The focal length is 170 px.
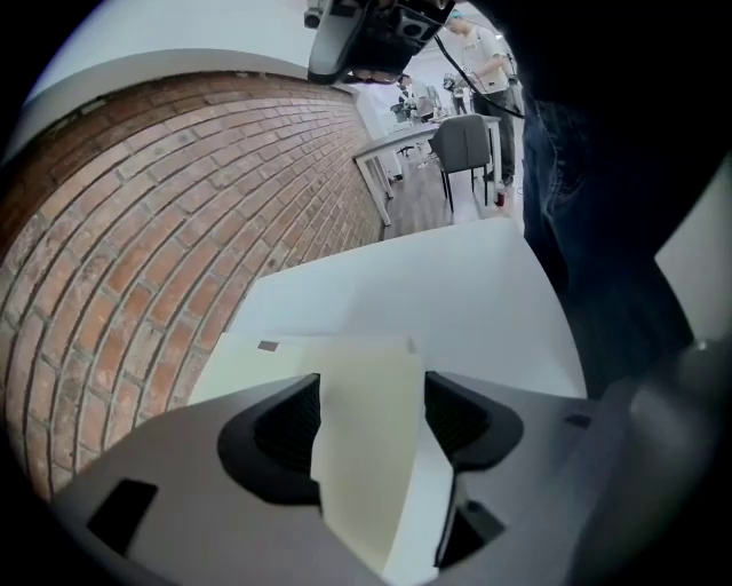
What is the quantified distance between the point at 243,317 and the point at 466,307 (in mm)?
459

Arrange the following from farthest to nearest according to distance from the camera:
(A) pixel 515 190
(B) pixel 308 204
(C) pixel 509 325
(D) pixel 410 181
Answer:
1. (D) pixel 410 181
2. (A) pixel 515 190
3. (B) pixel 308 204
4. (C) pixel 509 325

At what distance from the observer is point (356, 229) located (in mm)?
1146

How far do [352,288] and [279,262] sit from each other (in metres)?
0.418

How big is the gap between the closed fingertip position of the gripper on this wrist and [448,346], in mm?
83

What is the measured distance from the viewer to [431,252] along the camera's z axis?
23.2 cm

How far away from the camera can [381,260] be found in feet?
0.874

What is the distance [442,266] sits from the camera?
0.694 feet

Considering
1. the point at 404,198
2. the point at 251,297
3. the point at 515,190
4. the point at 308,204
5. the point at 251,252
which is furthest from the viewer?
the point at 404,198

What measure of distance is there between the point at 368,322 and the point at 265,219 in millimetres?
540

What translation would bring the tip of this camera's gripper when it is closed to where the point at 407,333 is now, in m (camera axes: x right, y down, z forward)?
(0.034, -0.009, 0.071)

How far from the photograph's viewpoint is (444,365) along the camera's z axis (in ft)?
0.480

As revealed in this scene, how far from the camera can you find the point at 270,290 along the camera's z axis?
376 mm

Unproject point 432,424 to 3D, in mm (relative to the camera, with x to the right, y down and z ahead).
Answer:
(32, 67, 72)

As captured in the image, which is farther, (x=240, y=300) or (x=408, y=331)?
(x=240, y=300)

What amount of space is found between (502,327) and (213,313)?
1.787 feet

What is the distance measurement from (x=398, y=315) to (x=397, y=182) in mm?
2846

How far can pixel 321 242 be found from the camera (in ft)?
2.565

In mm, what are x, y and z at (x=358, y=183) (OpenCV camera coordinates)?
(-86, -910, 1300)

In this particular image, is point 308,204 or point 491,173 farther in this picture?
point 491,173

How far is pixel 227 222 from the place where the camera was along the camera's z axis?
0.385 metres

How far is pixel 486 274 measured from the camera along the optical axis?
6.97 inches

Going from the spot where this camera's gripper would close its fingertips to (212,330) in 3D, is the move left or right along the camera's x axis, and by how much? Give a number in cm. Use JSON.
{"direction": "left", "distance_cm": 38.5}

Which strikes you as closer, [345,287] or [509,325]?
[509,325]

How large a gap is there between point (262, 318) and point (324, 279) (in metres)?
0.161

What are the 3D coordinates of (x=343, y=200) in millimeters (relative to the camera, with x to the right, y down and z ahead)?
(-162, -594, 1033)

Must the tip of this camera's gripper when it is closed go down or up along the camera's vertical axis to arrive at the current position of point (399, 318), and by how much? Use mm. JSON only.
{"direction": "up", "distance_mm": 23}
